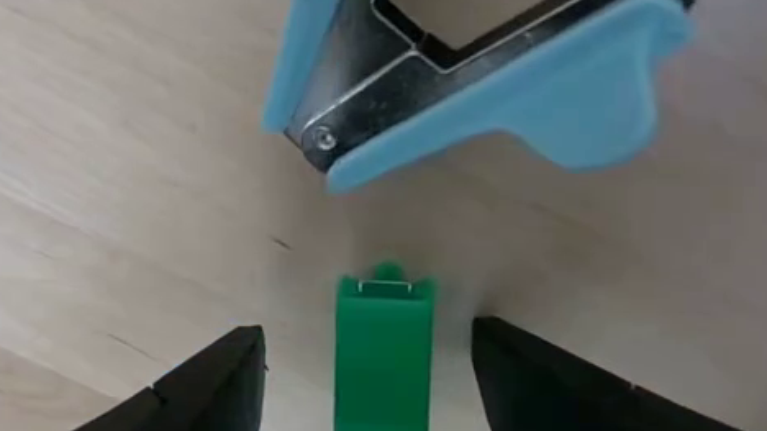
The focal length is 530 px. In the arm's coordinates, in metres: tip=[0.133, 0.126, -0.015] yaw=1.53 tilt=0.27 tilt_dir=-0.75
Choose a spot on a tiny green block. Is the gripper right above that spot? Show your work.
Tiny green block: pixel (382, 379)
Going straight down, the gripper lands at: (370, 339)
Gap right in the image ≈ 0.004 m
Gap up in the image ≈ 0.006 m, ignoring height (the point only appears below the landing spot because of the viewpoint)
Image right, in the arm's axes = (cos(yaw), sin(yaw)) = (cos(1.53), sin(1.53)) = (0.041, 0.999)
Image up, in the arm's axes = (-sin(yaw), cos(yaw)) = (-0.999, 0.041)
Move = gap right × image right + gap up × image up = 0.004 × (0.041, 0.999) + 0.006 × (-0.999, 0.041) = (-0.006, 0.004) m
Target = tip + move = (0.133, 0.126) + (-0.006, 0.004) = (0.127, 0.130) m
Distance to move = √((-0.006)² + 0.004²) = 0.007 m
Lined up (within 0.02 m)? 0.007 < 0.02, so yes
